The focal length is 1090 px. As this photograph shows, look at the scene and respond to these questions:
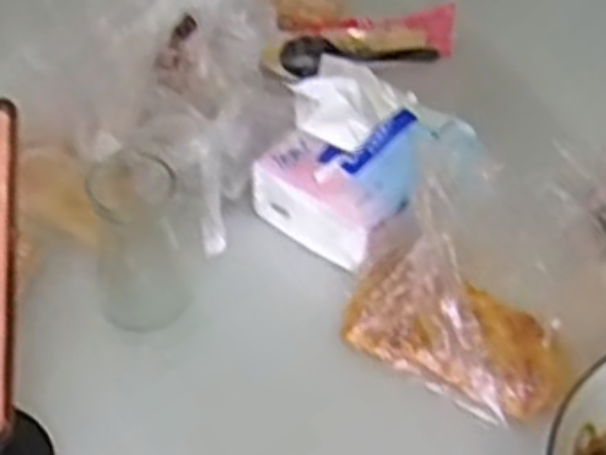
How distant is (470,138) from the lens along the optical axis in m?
0.72

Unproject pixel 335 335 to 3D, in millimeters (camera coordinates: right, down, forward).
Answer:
(20, 65, 653)

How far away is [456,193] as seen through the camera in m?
0.59

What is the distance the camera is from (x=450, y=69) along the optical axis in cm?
92.8

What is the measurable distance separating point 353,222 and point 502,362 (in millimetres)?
127

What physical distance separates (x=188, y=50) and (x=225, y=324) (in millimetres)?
176

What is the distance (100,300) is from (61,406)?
69 millimetres

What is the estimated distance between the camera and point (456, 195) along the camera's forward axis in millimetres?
594

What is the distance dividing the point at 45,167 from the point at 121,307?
0.10m

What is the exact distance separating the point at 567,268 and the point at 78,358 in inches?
11.80

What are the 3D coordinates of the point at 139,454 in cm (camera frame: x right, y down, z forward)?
(-9.6, 13.3, 63.6)

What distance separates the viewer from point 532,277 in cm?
67.9

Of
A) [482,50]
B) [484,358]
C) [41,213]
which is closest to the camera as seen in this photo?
[484,358]

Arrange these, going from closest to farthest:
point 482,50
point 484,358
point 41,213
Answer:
point 484,358, point 41,213, point 482,50

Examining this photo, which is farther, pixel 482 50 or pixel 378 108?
pixel 482 50

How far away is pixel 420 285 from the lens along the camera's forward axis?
0.62 metres

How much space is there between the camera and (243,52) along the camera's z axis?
693 millimetres

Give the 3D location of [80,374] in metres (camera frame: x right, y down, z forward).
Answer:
(-0.131, 0.087, 0.645)

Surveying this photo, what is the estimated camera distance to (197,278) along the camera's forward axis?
0.66 m

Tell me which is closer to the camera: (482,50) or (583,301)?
(583,301)

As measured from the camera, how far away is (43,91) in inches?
26.70

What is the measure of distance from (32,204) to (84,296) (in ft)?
0.22

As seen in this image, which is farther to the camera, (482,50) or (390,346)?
(482,50)
